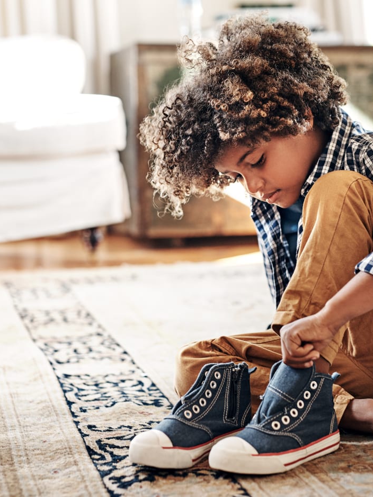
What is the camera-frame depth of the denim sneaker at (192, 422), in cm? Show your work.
Opposite edges: (246, 363), (145, 466)
Physical size across the line of sight ≈ 16.6 cm
Size in the image = √((246 - 145)² + (466 - 363)²) = 144 px
Focal length ≈ 810 px
Depth = focal length × physical size / size in the image = 810 × 16.6 / 144 = 93.4 cm
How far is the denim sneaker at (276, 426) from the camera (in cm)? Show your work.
Opposite edges: (212, 447), (338, 447)
Physical size across the line of sight ≈ 13.8 cm
Size in the image = 338 - 212 = 126 px
Depth = focal length × physical size / size in the image = 810 × 13.8 / 126 = 88.7 cm
